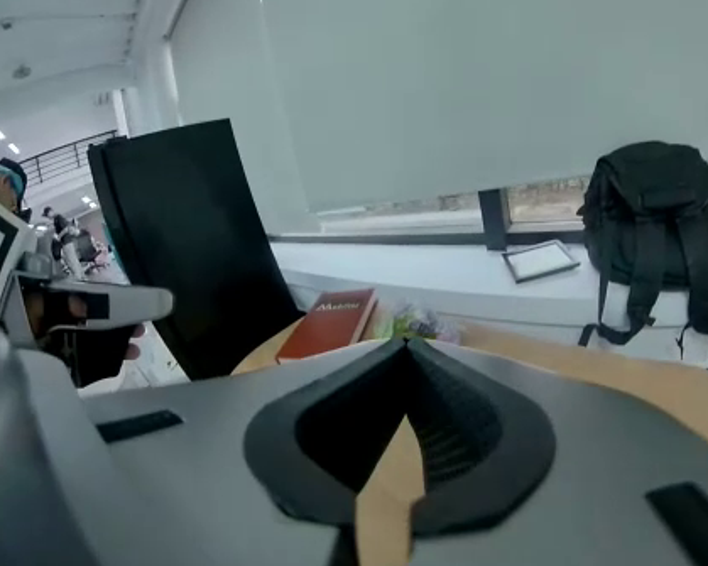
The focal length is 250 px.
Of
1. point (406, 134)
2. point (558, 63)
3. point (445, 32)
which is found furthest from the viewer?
point (406, 134)

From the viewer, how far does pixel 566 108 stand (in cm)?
41.5

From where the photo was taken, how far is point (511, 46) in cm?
40.1

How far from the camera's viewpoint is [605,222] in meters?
0.417

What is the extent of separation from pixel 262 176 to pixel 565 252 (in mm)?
1545

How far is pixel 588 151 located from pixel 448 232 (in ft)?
1.928

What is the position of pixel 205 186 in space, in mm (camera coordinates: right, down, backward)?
(-416, -240, -643)

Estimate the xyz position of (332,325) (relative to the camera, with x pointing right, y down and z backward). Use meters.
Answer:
(-0.052, 0.099, -0.619)

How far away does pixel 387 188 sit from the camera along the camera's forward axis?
89.3 centimetres

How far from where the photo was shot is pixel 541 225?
712 millimetres

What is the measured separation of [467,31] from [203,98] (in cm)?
193.5

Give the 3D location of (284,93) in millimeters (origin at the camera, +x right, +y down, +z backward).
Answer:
(-352, -821, -959)

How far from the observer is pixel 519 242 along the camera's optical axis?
0.759 meters

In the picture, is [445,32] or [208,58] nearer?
[445,32]

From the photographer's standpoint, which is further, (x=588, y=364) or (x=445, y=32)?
(x=445, y=32)

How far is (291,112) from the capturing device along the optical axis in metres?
0.990

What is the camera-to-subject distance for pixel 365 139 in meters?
0.834

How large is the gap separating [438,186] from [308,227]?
2.629ft

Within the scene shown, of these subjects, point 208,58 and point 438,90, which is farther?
point 208,58

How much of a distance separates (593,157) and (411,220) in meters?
0.805

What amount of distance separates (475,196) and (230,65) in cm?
158.7

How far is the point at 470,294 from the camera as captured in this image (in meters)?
0.690

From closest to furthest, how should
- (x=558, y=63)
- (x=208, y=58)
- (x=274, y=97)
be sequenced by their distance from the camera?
(x=558, y=63), (x=274, y=97), (x=208, y=58)
